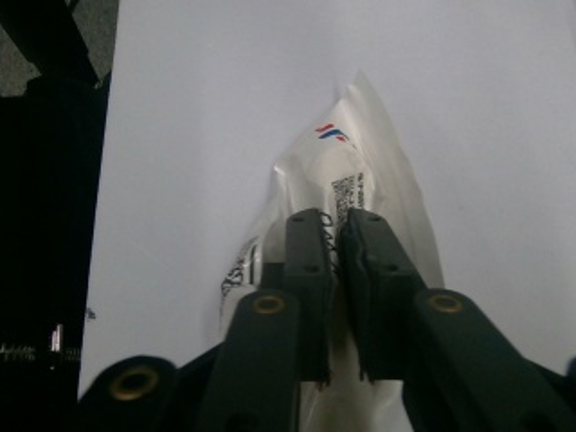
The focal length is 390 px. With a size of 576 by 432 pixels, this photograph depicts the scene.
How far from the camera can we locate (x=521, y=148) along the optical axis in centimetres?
11.9

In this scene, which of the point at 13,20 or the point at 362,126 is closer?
the point at 362,126

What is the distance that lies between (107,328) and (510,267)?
0.373 ft

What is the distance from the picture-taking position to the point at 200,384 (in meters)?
0.061

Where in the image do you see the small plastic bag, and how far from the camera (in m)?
(359,180), 0.095 m

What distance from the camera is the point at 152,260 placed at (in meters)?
0.114

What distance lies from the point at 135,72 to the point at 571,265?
0.481 ft

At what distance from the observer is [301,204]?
9.5 cm

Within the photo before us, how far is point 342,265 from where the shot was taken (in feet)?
0.285

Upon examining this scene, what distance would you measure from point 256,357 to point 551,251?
9.7 centimetres

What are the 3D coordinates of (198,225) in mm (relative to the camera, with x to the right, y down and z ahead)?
(-26, 3, 116)

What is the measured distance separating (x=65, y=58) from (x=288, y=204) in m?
0.365

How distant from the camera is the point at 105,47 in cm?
89.1

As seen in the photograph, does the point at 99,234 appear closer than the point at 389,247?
No

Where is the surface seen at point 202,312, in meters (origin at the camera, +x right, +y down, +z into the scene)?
(-0.024, 0.027, 0.109)

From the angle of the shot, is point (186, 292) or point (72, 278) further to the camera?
point (72, 278)

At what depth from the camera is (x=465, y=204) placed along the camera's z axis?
0.113 metres

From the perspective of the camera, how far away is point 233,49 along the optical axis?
13.2cm
